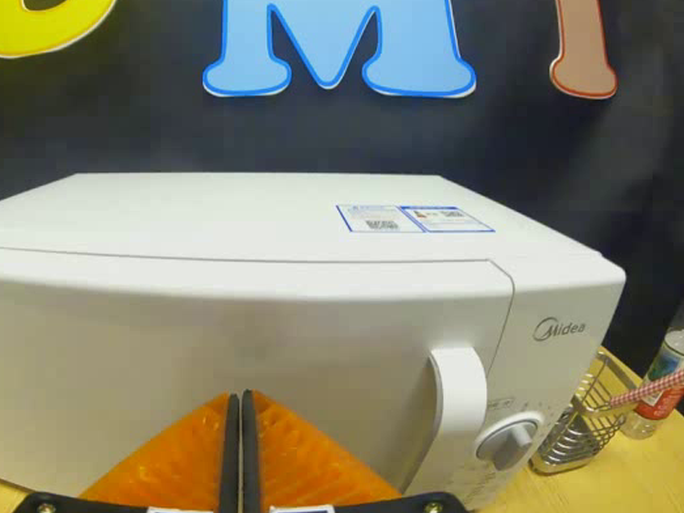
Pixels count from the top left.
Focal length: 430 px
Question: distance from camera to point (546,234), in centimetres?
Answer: 22.0cm.

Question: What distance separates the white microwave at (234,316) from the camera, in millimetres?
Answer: 145mm.

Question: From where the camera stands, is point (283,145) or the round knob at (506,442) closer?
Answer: The round knob at (506,442).

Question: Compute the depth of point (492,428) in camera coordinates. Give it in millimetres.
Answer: 196mm.

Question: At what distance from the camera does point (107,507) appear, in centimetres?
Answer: 6.4cm.

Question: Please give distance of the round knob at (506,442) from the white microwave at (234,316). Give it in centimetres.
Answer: 16.7cm.

